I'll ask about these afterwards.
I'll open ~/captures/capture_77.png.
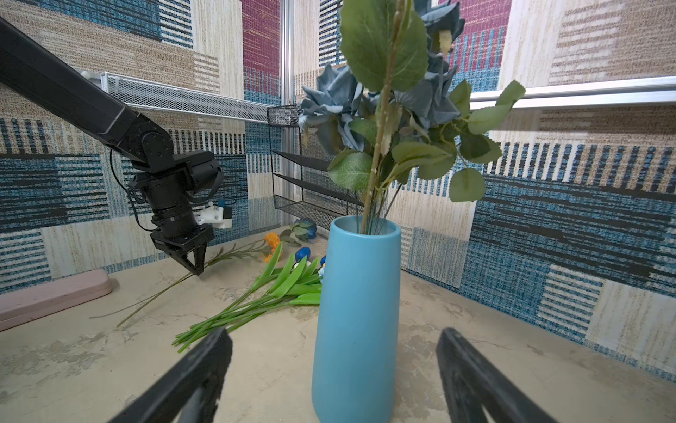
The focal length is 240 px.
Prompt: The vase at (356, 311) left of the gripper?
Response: Nope

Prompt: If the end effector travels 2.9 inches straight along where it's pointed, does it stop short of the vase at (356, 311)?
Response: Yep

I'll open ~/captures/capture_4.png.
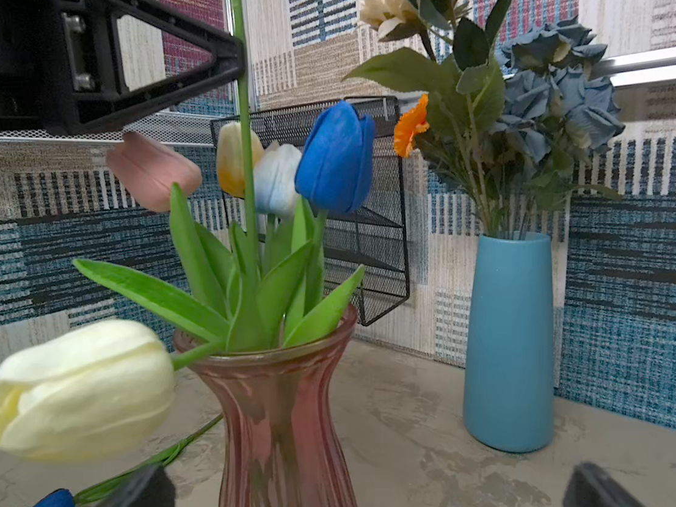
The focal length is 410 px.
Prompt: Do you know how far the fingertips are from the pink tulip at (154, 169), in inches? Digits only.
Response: 7.8

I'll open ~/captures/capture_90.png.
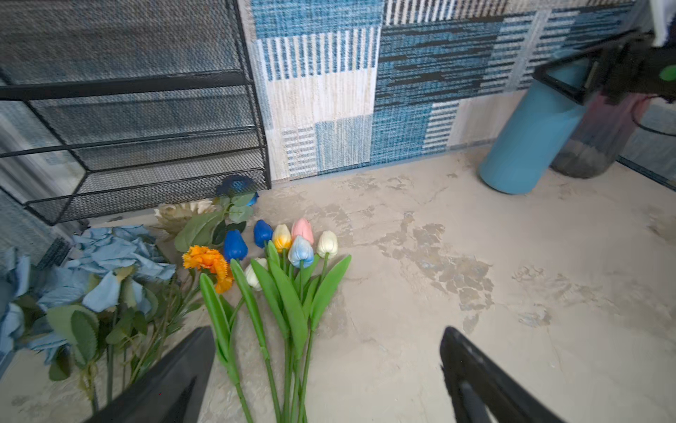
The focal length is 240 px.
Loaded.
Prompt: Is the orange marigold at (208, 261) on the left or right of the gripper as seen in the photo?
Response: left

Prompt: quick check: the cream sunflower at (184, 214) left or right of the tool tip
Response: left

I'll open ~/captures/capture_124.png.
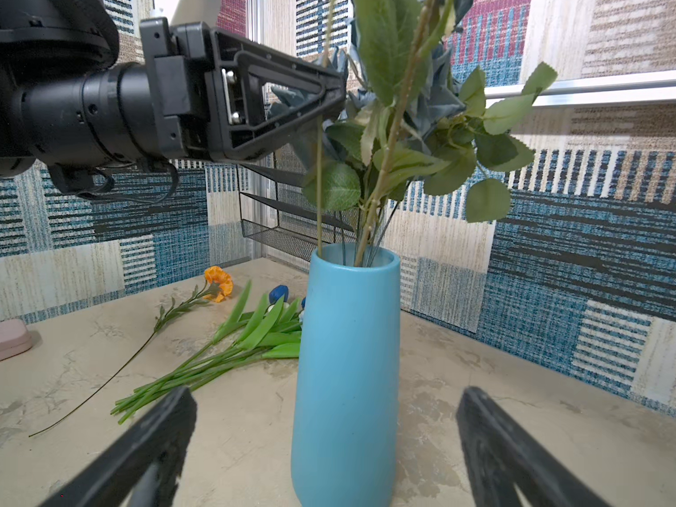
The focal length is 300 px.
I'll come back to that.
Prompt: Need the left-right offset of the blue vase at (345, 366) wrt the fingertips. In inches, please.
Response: right 0.6

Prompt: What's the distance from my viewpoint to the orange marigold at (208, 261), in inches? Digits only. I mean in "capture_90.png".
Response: 13.1

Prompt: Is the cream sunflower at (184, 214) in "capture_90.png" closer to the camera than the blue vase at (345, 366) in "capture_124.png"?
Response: Nope

